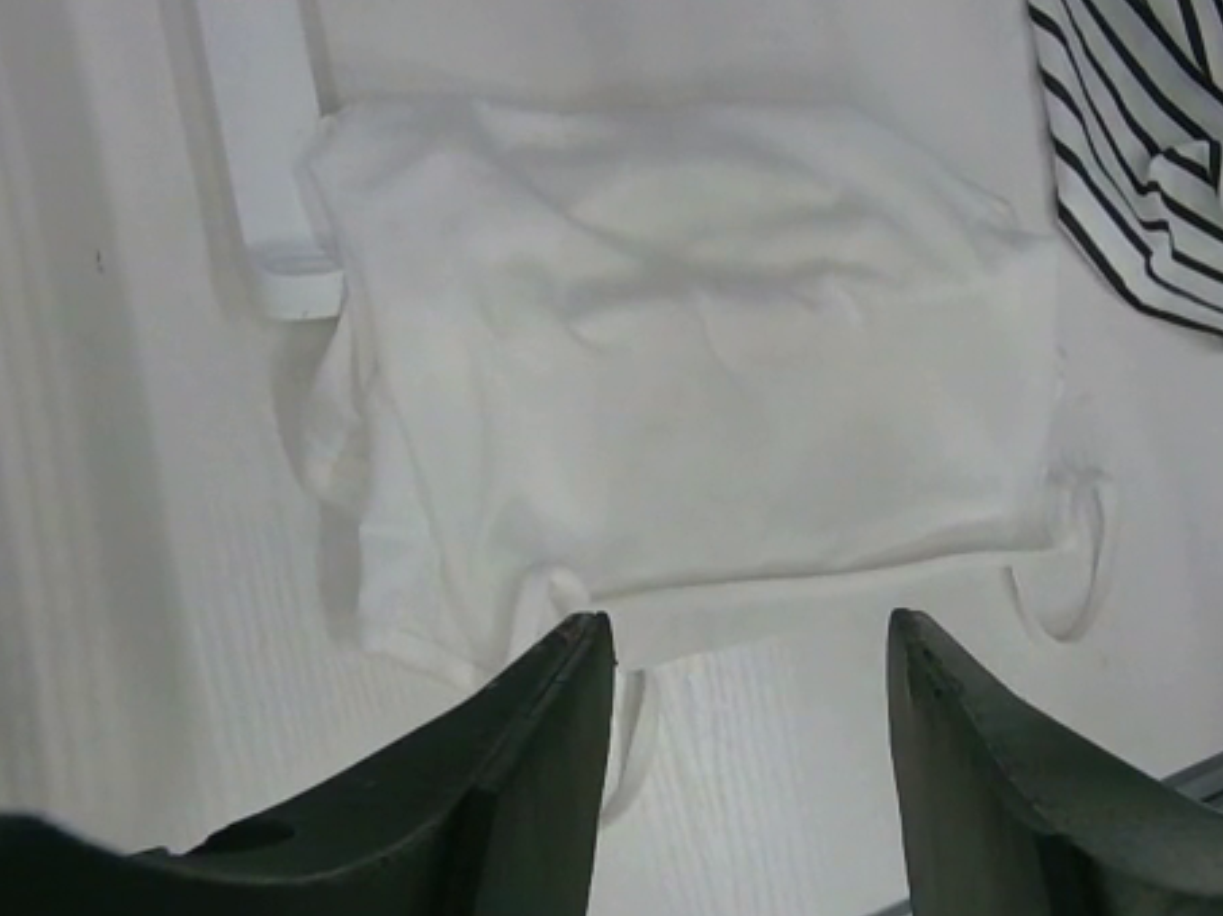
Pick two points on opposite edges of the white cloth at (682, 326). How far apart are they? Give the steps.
Actual size ≈ 19.9 cm
Opposite edges: (675, 654), (687, 108)
Apparent size = √((687 - 675)² + (654 - 108)²) = 546 px
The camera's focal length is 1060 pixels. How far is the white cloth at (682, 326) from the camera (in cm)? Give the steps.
Distance from the camera = focal length · actual size / apparent size = 1060 · 19.9 / 546 = 38.6 cm
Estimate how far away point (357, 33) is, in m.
0.34
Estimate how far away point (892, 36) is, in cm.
43.2
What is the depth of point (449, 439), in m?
0.32
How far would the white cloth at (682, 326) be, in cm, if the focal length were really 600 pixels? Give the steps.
Distance from the camera = focal length · actual size / apparent size = 600 · 19.9 / 546 = 21.9 cm
